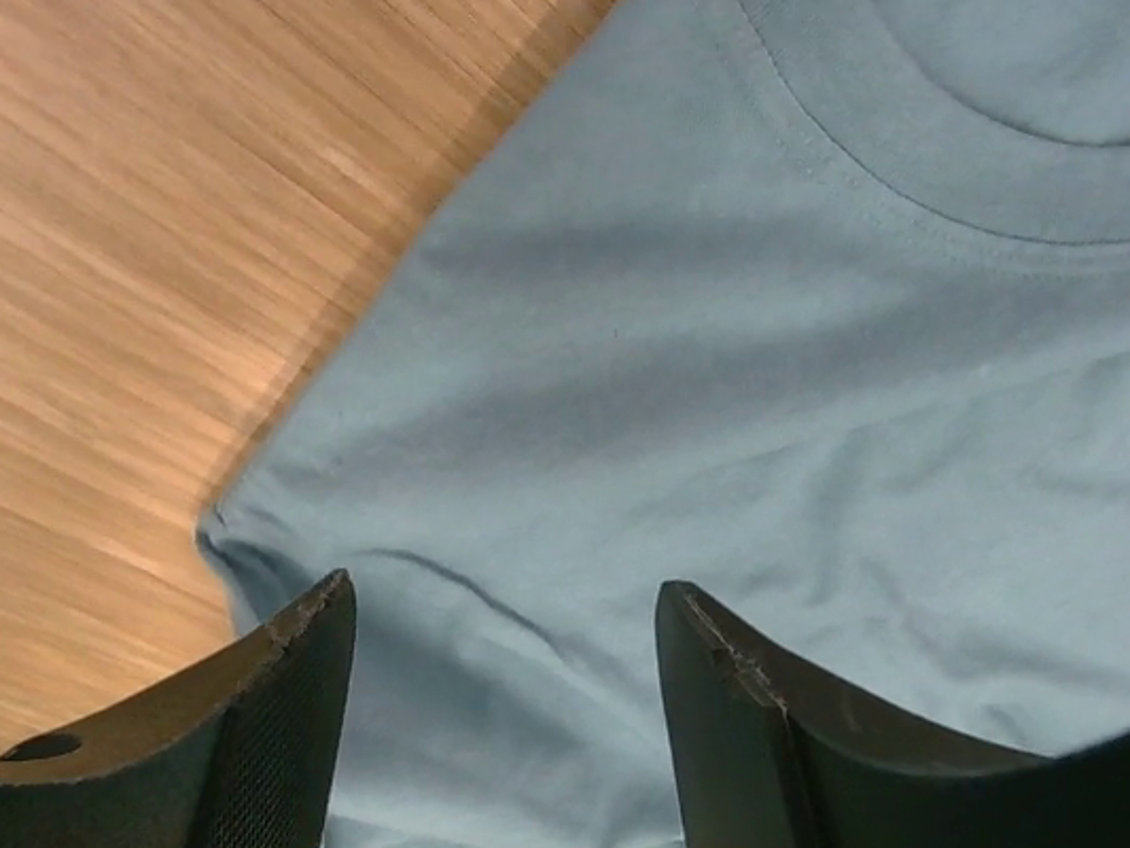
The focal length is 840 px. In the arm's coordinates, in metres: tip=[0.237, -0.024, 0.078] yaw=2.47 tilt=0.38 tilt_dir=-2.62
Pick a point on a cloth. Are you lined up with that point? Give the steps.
Cloth: pixel (793, 325)
Going straight down, the gripper lands at: (474, 431)
Error right in the image ≈ 0.079 m
Error up in the image ≈ 0.024 m
Image right, in the arm's axes = (cos(yaw), sin(yaw)) = (cos(2.47), sin(2.47)) = (-0.783, 0.622)
Image up, in the arm's axes = (-sin(yaw), cos(yaw)) = (-0.622, -0.783)
Move = error right × image right + error up × image up = 0.079 × (-0.783, 0.622) + 0.024 × (-0.622, -0.783) = (-0.077, 0.030) m
Goal = tip + move = (0.237, -0.024) + (-0.077, 0.030) = (0.160, 0.006) m
Distance to move = √((-0.077)² + 0.030²) = 0.083 m
Lined up (within 0.02 m)? 0.083 ≥ 0.02, so no
